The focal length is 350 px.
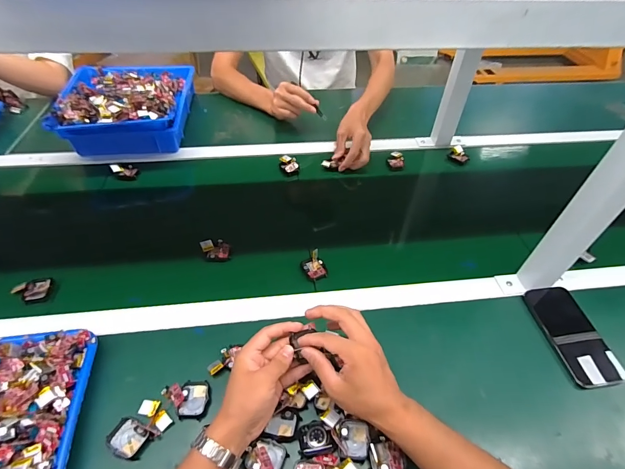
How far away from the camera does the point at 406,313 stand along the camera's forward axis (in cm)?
53.5

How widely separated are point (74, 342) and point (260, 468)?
11.50 inches

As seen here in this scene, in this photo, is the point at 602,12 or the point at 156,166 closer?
the point at 602,12

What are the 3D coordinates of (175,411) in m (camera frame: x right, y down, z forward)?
(-0.171, 0.221, 0.430)

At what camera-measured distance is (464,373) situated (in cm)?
48.1

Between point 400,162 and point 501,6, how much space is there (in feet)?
1.60

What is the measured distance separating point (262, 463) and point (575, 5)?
1.794ft

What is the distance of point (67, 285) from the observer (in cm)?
55.0

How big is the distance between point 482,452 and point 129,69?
106.1 centimetres

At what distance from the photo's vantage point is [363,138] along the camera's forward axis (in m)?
0.77

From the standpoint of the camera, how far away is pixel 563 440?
41.4 centimetres

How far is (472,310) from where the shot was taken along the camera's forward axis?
52.9cm

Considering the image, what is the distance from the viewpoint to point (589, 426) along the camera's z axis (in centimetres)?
42.0

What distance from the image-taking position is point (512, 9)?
1.025 ft

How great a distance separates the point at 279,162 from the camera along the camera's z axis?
0.79 meters

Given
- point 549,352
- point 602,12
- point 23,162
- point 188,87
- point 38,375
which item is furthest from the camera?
point 188,87

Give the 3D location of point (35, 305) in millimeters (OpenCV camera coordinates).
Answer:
(-416, 108, 531)

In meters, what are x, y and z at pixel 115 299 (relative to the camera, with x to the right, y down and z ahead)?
(-0.295, 0.099, 0.528)

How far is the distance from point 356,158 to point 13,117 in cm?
84.9

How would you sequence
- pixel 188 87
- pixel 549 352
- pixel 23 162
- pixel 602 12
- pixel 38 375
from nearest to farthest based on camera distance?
pixel 602 12 < pixel 38 375 < pixel 549 352 < pixel 23 162 < pixel 188 87

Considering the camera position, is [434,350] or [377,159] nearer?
[434,350]

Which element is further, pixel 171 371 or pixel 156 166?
pixel 156 166

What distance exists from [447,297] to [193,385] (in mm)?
402
